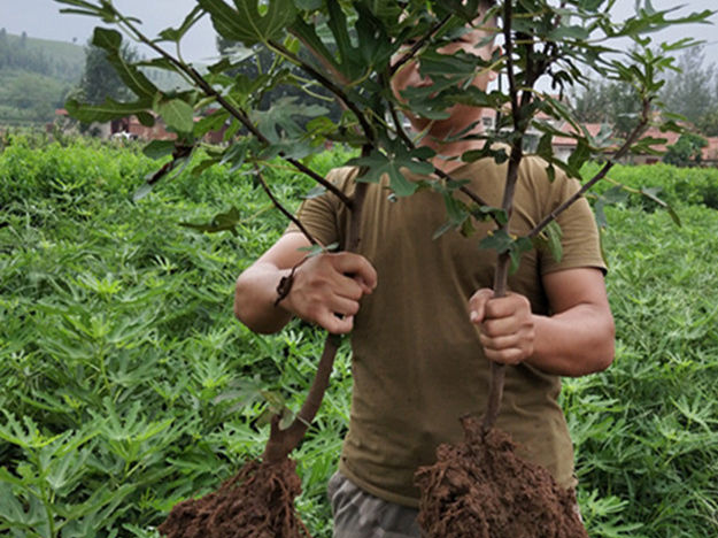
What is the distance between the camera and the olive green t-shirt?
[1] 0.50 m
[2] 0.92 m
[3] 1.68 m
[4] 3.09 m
3
